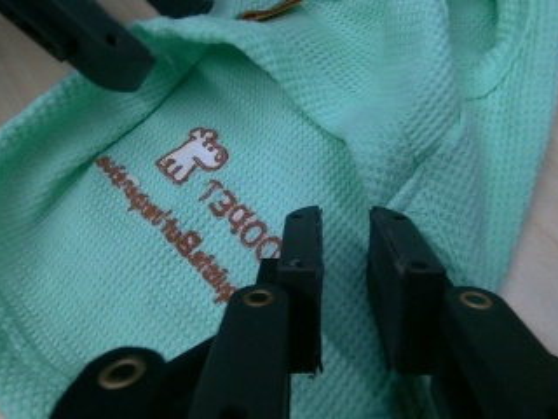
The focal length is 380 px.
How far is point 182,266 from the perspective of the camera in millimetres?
103

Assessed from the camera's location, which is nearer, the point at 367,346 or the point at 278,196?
the point at 367,346

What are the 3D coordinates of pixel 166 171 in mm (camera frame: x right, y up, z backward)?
(-36, 12, -127)

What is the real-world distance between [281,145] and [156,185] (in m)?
0.04

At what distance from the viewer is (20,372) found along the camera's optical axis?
95 mm

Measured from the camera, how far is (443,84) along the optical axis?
0.341 ft

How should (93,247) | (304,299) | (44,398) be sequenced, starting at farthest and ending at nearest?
(93,247), (44,398), (304,299)

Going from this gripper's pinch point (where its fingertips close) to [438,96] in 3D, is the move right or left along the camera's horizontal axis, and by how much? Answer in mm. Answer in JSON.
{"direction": "right", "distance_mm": 27}

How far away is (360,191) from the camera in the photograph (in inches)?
4.05

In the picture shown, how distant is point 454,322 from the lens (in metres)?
0.06

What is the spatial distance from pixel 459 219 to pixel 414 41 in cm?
6.3

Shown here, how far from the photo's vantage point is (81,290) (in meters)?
0.11

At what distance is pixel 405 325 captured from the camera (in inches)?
2.68

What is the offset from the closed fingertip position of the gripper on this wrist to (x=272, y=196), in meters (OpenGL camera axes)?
(-0.019, 0.010, 0.003)

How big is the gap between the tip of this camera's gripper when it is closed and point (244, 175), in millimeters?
32

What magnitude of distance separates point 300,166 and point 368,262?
0.122 feet

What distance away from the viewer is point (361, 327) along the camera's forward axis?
8.8 cm

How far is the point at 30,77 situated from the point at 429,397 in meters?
0.20

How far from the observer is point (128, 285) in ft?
0.34

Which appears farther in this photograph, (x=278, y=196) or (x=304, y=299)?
(x=278, y=196)

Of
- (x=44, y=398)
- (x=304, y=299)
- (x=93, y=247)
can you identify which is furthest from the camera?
(x=93, y=247)

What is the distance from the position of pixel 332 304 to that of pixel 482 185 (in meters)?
0.05

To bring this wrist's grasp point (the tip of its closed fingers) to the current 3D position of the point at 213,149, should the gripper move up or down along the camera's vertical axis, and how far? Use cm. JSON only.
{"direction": "up", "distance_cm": 2.6}

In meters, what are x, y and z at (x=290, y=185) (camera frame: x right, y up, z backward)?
(0.003, 0.007, -0.110)

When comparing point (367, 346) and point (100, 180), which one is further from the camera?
point (100, 180)

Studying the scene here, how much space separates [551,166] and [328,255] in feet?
0.25

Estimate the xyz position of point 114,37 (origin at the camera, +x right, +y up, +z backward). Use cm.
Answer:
(-4.7, 4.9, -11.1)
